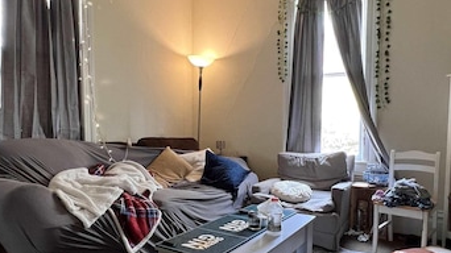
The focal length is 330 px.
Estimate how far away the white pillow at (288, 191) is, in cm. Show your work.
Edges: (270, 186), (311, 196)
True size ~ 38.9 cm
Apparent size = sqrt((311 - 270)**2 + (196 - 186)**2) = 42 px
Depth = focal length * true size / apparent size = 330 * 38.9 / 42 = 305.6 cm
